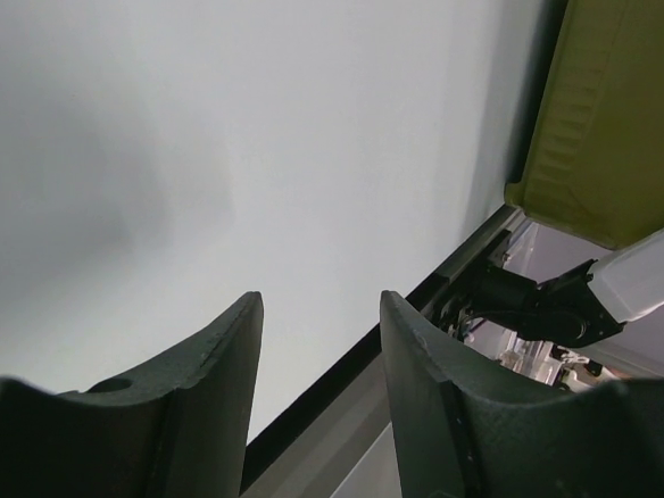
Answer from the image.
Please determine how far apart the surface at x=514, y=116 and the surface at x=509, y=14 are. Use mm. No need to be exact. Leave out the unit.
124
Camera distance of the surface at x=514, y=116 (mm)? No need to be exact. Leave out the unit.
463
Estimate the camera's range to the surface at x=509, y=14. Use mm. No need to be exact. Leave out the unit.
361
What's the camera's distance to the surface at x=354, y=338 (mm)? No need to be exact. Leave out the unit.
336
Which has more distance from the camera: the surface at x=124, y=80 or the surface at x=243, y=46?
surface at x=243, y=46
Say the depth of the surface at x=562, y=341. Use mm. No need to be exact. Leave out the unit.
470
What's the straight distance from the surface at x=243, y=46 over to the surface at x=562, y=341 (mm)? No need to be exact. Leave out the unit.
445
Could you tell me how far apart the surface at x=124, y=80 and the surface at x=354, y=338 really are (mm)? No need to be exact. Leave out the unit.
247
